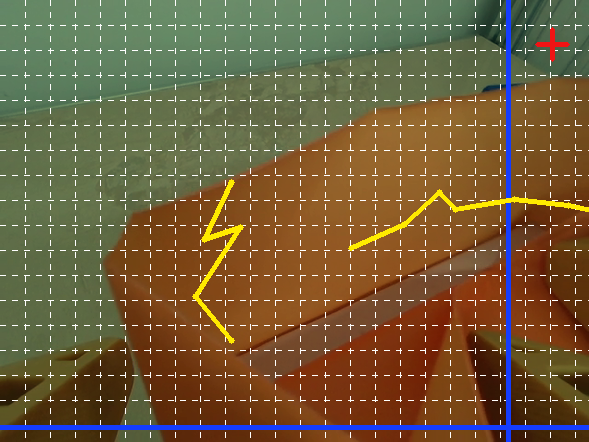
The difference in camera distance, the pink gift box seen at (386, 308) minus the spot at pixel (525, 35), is -20.5 inches.
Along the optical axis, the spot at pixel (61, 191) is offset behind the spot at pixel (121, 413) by 9.1 inches.
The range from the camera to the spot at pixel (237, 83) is 18.3 inches.
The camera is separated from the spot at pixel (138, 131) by 15.2 inches.
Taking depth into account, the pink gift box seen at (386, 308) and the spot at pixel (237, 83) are 16.1 inches apart.
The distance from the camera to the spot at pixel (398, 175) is 4.3 inches.
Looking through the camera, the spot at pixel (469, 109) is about 4.2 inches away.
